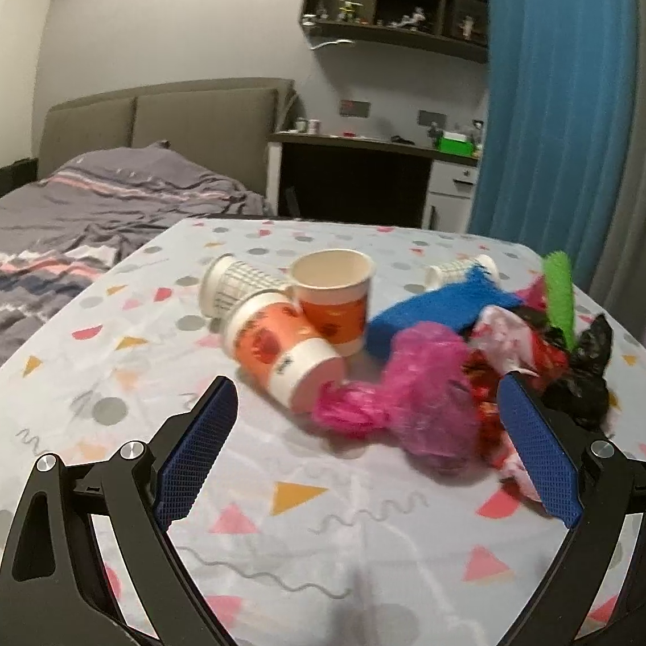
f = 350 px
The physical width of the orange paper cup at pixel column 268, row 336 comes out to 56 millimeters.
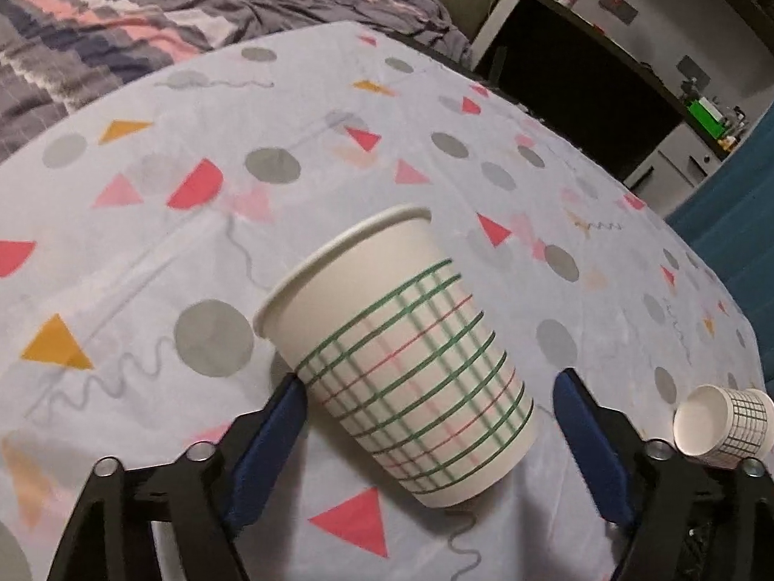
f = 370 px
The physical width of the checked paper cup at pixel column 382, row 331 comes out to 51 millimeters.
